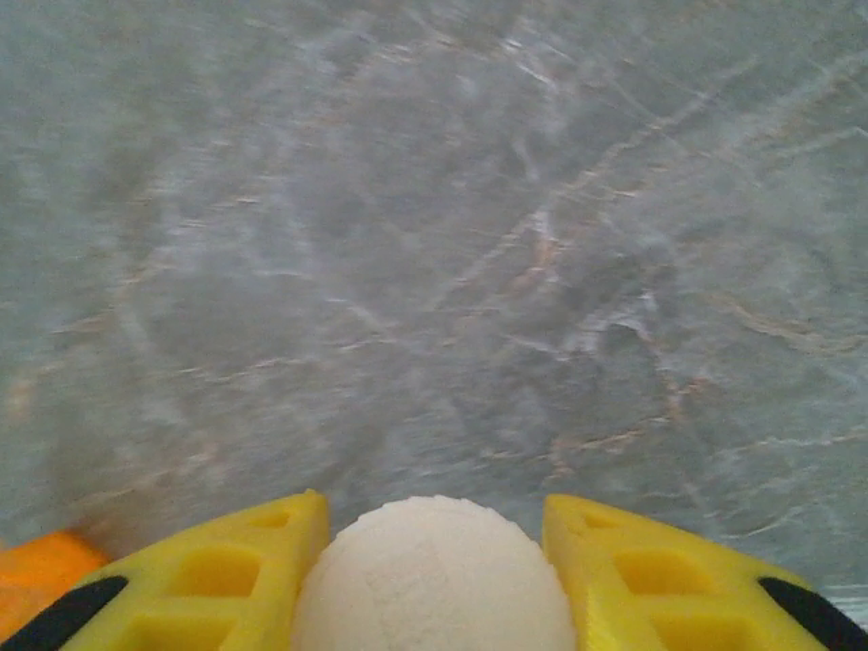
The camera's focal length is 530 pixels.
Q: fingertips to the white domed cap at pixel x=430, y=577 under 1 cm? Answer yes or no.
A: no
